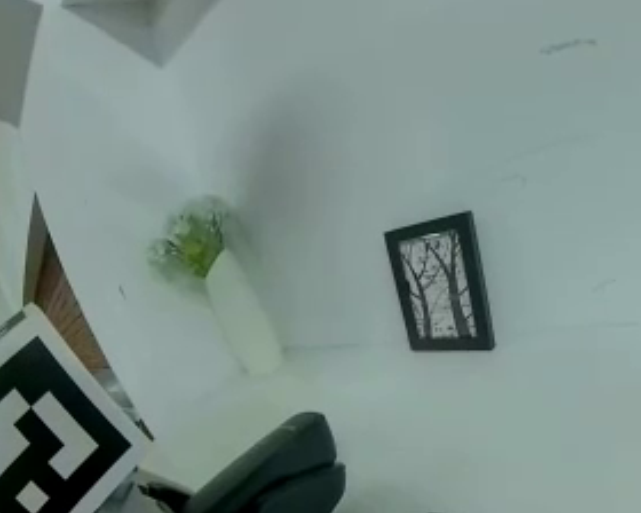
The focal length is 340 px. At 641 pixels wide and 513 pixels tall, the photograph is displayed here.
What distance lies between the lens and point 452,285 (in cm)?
35.9

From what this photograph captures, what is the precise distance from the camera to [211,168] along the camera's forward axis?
0.61 metres

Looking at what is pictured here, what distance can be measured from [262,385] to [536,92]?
503 mm

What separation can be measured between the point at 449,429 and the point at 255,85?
1.631ft

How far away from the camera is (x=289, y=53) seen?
0.45 metres

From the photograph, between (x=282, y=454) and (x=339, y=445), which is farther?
(x=339, y=445)

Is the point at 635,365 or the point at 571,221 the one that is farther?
the point at 571,221

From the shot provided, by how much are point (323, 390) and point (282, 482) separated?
0.25m

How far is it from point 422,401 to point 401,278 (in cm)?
15.7

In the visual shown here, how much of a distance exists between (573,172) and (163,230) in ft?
1.87

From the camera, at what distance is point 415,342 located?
0.41 metres

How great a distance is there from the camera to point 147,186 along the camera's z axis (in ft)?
1.90

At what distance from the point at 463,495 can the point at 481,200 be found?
0.28m

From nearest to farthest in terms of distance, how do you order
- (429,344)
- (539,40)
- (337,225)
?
1. (539,40)
2. (429,344)
3. (337,225)

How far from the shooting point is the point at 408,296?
0.41 meters

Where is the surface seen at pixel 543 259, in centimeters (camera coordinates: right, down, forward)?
(22.1, -0.6, 30.3)

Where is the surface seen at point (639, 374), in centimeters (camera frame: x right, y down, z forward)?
(25.0, 8.3, 18.6)

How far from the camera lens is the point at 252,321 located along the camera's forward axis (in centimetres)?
55.0

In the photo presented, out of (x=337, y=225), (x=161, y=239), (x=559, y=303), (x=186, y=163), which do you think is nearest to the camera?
(x=559, y=303)

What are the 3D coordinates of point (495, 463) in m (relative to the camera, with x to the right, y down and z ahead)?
(0.114, 0.140, 0.185)

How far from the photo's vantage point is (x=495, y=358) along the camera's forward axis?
12.24 inches

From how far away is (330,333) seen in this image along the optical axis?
534mm
